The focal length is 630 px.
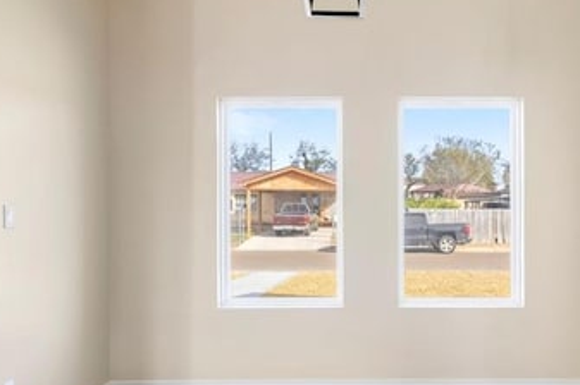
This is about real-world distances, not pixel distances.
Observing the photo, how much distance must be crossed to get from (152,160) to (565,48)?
9.92 feet

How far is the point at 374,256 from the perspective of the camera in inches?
175

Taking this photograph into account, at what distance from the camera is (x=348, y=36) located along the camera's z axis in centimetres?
449

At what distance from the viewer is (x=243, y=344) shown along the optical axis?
450cm

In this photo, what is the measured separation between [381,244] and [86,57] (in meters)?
2.33

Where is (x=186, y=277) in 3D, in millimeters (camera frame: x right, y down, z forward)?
(-718, 608, 4560)

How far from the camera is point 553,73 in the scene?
4.32 meters

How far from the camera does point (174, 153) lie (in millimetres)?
4600

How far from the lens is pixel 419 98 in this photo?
445 centimetres

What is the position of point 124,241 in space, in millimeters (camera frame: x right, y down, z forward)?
(-1151, 352, 4608)

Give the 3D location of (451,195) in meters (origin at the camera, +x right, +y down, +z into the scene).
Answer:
(1.19, 0.02, 4.52)

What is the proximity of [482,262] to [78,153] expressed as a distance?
2.84 m

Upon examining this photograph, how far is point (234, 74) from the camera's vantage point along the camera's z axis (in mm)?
4580

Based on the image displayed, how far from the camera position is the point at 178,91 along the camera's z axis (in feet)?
15.2

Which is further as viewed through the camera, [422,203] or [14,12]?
[422,203]

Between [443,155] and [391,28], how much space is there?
976 mm

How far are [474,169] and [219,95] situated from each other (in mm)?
1906

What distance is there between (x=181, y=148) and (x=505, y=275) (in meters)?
2.50

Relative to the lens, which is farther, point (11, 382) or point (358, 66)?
point (358, 66)

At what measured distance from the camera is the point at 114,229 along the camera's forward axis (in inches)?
182

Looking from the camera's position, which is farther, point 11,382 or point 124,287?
point 124,287
